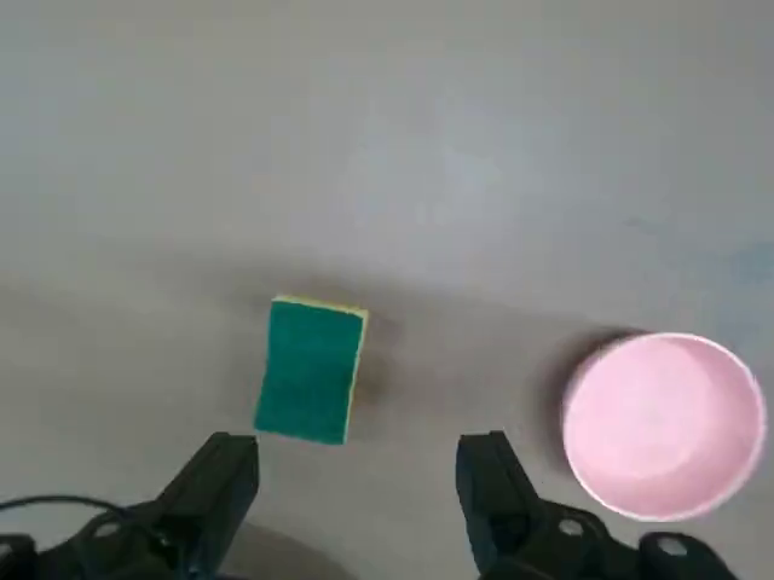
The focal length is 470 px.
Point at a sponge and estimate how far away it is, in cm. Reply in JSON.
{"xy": [316, 337], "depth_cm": 34.1}
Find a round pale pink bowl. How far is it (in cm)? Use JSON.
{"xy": [665, 410], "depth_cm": 35.4}
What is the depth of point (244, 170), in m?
0.348
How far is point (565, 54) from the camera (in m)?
0.336
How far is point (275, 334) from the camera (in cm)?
34.1
